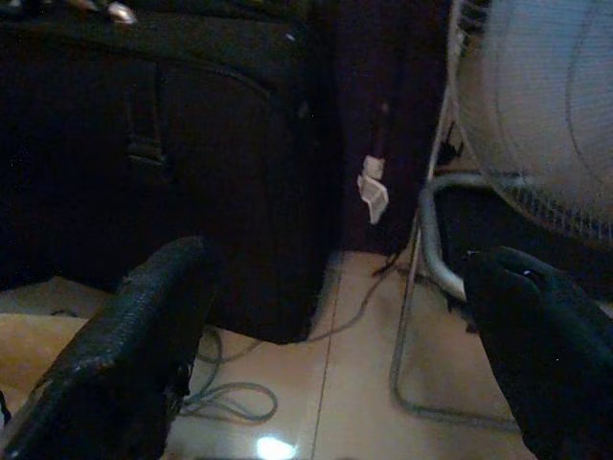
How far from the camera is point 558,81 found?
388mm

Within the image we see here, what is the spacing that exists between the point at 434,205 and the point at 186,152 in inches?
15.84

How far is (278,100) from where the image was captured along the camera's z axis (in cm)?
47.7

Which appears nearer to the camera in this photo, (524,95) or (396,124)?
(524,95)

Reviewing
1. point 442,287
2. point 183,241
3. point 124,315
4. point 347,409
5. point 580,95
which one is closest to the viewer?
point 124,315

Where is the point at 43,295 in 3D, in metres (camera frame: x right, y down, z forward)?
(-0.593, 0.149, 0.869)

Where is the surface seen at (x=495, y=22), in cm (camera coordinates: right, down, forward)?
(19.7, -21.8, 40.7)

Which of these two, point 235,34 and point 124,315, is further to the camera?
point 235,34

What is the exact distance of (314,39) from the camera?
0.505m

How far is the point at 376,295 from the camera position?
90.2 cm

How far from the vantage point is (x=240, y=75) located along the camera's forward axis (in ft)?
1.540

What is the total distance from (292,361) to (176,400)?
0.775 m

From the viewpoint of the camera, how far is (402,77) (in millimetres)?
624

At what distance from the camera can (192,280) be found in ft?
0.265

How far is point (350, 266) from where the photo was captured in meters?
0.948

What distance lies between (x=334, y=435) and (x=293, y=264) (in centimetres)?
33.9

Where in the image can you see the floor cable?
[225,387]

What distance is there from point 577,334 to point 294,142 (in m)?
0.466
